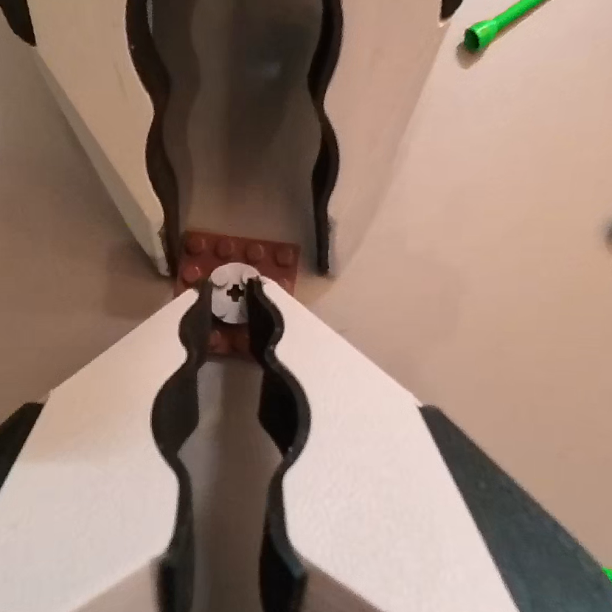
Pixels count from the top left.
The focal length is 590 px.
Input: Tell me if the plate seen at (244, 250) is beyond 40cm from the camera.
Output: No
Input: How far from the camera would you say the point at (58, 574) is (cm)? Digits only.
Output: 6.3
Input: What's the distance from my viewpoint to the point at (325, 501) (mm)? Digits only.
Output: 78
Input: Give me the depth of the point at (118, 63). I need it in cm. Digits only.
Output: 11.5
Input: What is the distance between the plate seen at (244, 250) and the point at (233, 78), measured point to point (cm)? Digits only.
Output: 4.9
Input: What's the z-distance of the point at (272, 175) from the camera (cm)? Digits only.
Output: 16.6
